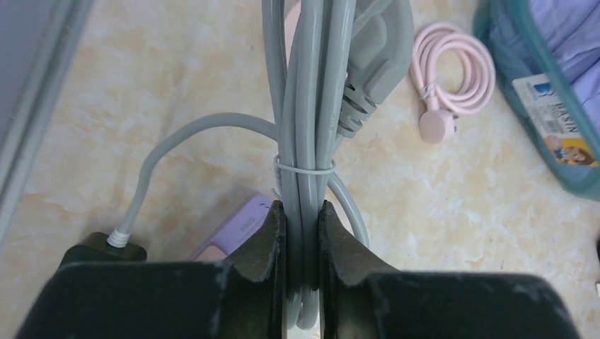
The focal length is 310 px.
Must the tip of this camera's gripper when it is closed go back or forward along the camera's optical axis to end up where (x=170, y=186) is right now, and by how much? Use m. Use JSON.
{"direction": "forward", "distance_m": 0.126}

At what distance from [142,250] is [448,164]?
12.97 inches

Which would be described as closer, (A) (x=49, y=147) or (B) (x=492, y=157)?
(A) (x=49, y=147)

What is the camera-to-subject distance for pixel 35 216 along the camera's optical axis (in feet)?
0.81

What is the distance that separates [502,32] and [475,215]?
208 millimetres

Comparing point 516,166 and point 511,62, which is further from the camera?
point 516,166

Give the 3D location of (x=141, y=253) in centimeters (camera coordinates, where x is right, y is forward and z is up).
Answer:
(-13.6, 25.2, -6.9)

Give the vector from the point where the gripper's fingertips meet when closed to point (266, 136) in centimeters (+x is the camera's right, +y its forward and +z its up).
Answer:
(-3.8, 15.0, 5.1)

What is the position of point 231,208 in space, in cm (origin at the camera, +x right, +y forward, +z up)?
(-6.9, 29.0, -3.7)

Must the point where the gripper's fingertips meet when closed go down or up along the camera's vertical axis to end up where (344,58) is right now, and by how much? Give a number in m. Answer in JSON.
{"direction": "up", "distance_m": 0.056}

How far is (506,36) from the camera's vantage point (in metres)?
0.33

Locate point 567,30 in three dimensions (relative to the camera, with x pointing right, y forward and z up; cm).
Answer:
(26.2, 30.3, 14.0)

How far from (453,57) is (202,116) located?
0.960 ft

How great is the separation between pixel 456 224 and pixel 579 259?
0.21 m

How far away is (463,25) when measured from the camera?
364 millimetres

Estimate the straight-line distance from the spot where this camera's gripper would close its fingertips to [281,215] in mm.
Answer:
29

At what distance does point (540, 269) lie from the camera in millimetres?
392

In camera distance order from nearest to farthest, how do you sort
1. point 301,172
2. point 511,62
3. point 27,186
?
1. point 301,172
2. point 27,186
3. point 511,62

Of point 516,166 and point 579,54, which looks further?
point 516,166

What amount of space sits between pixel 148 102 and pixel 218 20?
0.10m

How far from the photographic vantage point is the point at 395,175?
1.105ft

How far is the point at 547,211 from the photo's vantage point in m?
0.40

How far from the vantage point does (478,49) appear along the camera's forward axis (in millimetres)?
350

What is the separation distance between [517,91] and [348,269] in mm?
380

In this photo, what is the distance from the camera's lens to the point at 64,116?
0.835ft

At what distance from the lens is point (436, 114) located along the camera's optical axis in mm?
321

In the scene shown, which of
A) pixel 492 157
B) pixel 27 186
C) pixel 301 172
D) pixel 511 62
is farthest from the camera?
pixel 492 157
